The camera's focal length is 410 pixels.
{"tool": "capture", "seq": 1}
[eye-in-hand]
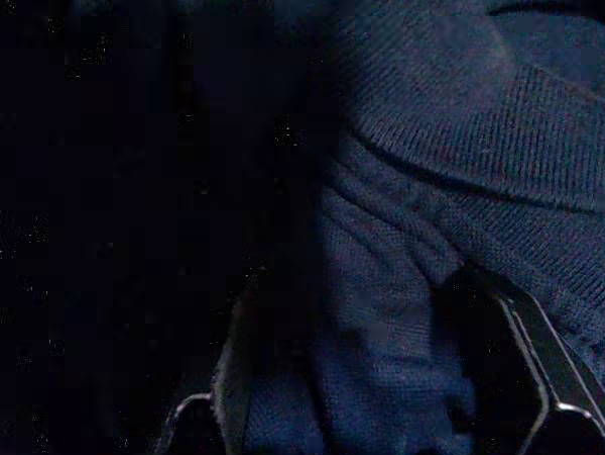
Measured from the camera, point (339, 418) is 8.6 cm away.
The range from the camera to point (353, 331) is 8.7 cm.
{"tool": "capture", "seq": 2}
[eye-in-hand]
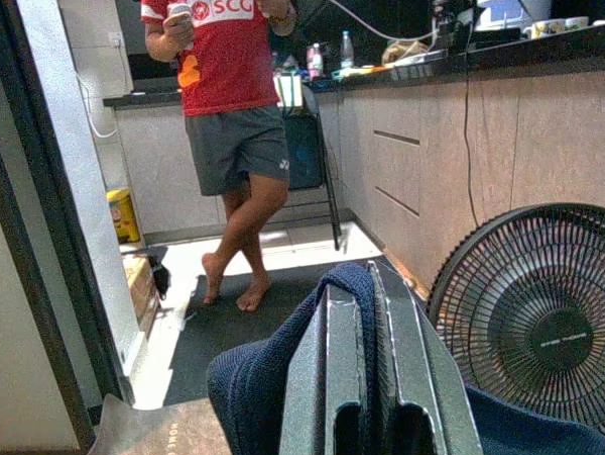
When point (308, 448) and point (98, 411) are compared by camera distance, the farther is point (98, 411).
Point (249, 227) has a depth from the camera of 147.1 cm.
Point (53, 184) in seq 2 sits 91.5 cm from the camera.
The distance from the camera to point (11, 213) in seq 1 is 9.4 cm.
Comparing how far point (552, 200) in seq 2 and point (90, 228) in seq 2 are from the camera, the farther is point (90, 228) in seq 2.
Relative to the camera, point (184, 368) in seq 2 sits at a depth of 124.0 cm.
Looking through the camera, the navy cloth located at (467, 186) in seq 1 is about 8.3 cm away.
